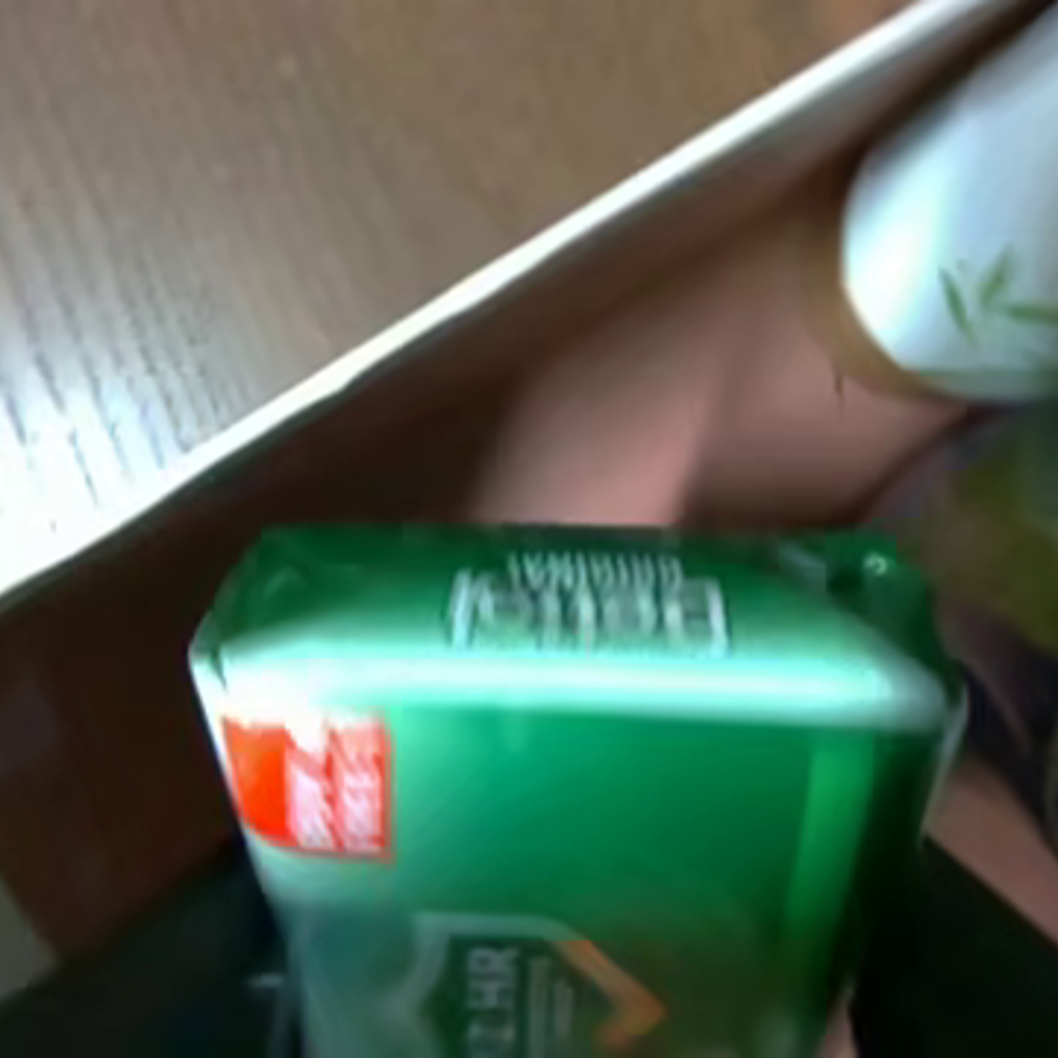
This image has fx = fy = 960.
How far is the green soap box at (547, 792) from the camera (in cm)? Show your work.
Physical size ≈ 4.7 cm
Endpoints: (230, 792), (933, 792)
Size in pixels = 933 − 230 = 703 px
Depth = focal length × physical size ÷ size in pixels = 960 × 4.7 ÷ 703 = 6.4 cm
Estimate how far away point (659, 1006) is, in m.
0.07
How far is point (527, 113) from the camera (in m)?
0.17
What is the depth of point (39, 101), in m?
0.17
